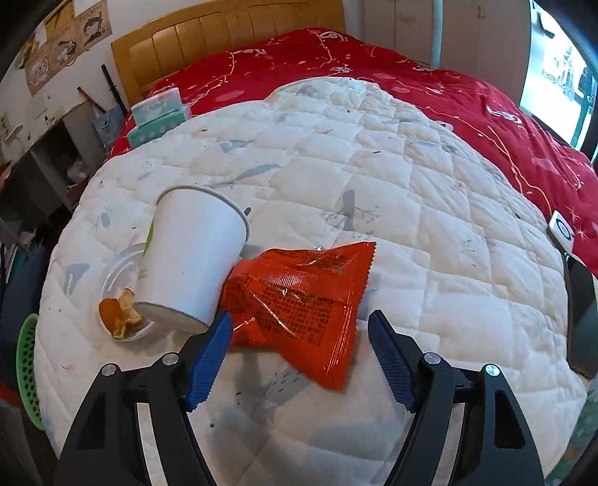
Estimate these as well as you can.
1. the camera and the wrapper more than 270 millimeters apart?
nope
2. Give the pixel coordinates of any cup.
(191, 258)
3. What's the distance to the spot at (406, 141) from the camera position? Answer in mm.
284
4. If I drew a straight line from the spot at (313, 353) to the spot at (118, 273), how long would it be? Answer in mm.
199
